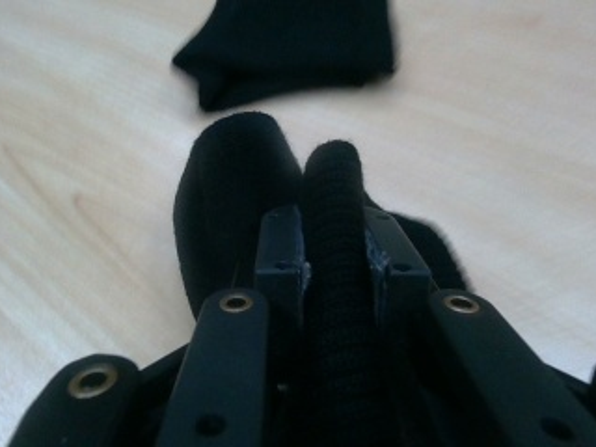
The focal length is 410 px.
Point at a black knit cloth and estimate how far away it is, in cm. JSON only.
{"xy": [272, 47], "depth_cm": 18.3}
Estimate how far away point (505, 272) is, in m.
0.139
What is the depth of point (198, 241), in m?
0.109
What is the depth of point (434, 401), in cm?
6.0
